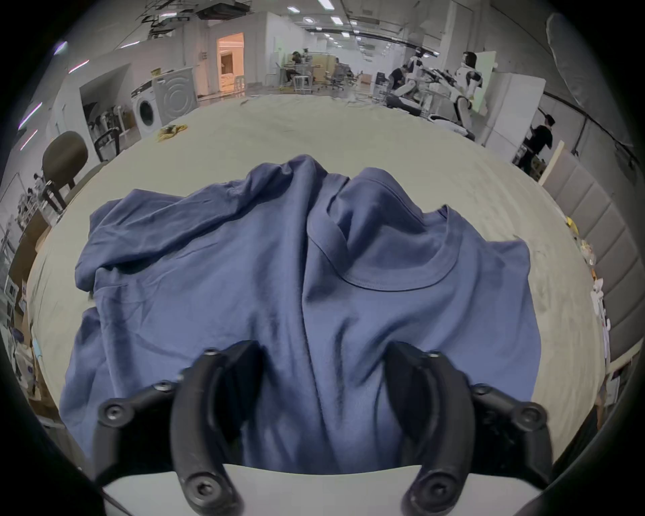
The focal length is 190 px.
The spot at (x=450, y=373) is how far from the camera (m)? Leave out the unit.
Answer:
0.077
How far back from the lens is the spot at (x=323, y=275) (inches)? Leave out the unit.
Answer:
5.7
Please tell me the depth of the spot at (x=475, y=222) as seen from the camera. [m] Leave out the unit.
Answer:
0.195
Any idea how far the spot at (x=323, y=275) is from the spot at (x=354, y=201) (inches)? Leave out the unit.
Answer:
2.8
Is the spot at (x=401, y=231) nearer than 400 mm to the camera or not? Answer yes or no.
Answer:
yes
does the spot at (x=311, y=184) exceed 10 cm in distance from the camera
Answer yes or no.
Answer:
yes
